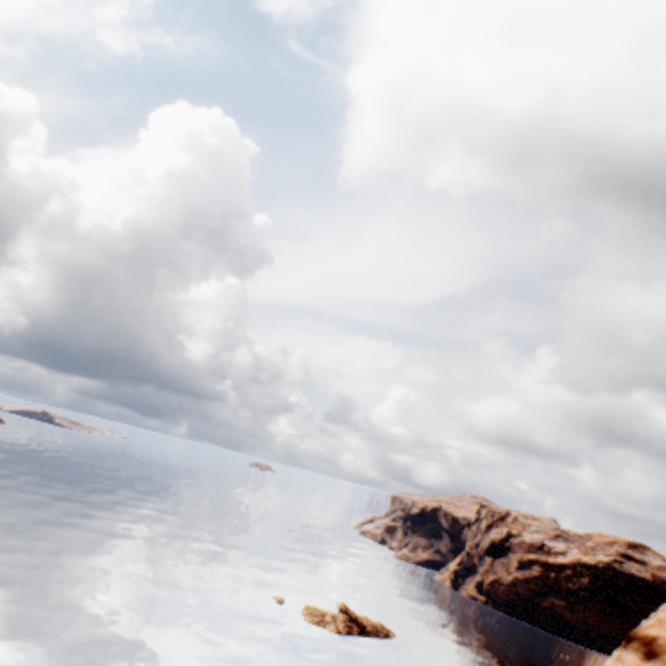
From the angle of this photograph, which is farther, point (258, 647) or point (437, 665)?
point (437, 665)

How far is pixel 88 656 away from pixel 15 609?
28.3 feet

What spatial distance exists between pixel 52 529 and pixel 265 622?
3117 cm

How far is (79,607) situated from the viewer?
153 feet

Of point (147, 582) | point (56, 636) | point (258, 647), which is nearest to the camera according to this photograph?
point (56, 636)

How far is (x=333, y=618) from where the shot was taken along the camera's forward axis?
63.7 metres

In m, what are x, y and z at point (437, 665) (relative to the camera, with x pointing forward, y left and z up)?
(60.76, -9.32, -32.83)

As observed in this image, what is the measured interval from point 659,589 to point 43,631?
73.8 m

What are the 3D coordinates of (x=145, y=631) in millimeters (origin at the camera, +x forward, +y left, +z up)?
(46322, 15942, -24639)

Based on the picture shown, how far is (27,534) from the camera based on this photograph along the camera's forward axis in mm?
63518

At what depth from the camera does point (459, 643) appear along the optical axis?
71.2 meters

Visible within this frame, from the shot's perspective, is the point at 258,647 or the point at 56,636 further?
the point at 258,647

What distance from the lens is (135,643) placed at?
142 feet

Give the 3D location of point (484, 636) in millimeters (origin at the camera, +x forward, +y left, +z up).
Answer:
(78080, -17632, -38101)

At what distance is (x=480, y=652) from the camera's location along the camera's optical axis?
2760 inches

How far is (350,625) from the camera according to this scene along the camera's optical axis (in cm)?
6295

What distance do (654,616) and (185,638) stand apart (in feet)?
113

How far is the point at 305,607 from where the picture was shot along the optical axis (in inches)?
2566

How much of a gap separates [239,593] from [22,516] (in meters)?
31.1

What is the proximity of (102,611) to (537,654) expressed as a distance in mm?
54919

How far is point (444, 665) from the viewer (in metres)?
61.5

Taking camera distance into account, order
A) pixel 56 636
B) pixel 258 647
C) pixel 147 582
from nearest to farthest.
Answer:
pixel 56 636 < pixel 258 647 < pixel 147 582
